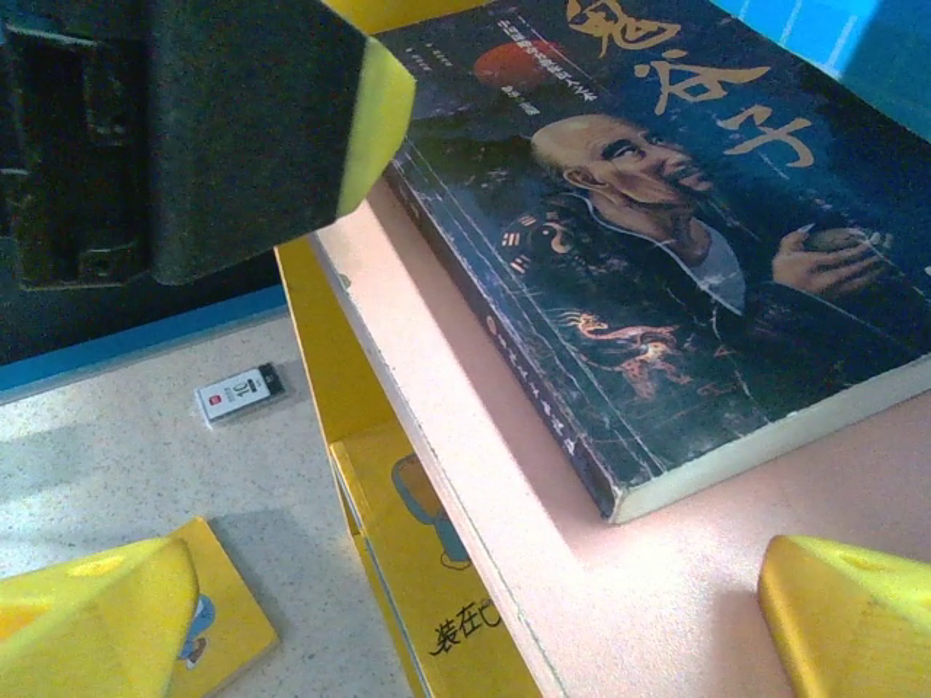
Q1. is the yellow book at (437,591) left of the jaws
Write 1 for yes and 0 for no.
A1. 1

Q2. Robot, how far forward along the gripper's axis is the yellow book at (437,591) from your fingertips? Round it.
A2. 17 cm

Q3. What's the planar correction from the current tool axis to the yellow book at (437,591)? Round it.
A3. left by 2 cm, down by 20 cm

